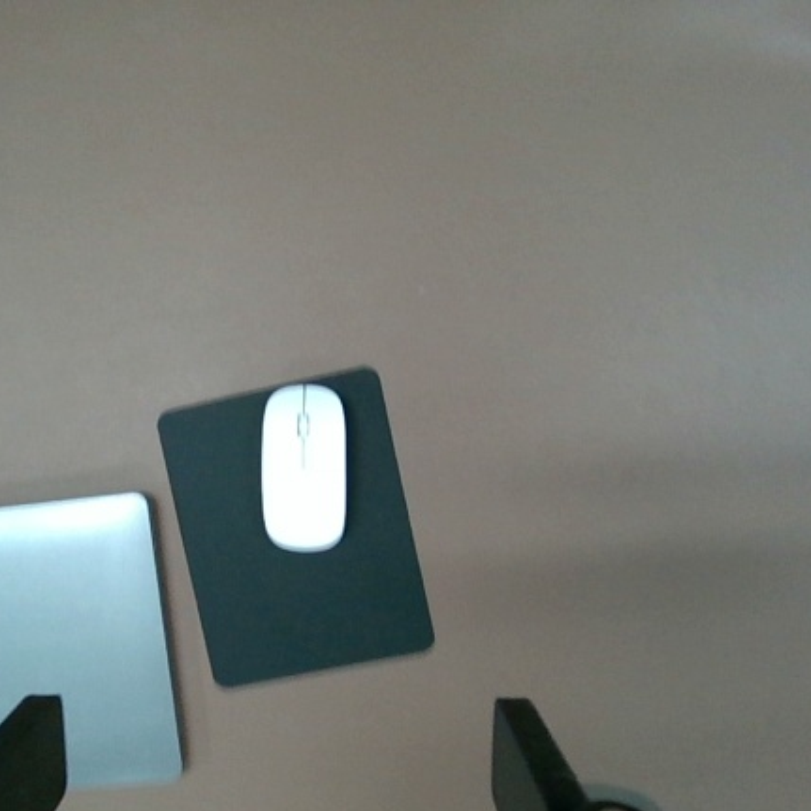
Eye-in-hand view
Depth estimate for the mouse located at (303, 460), please. (Unit: centimeters) Roughly is fine.
Answer: 50
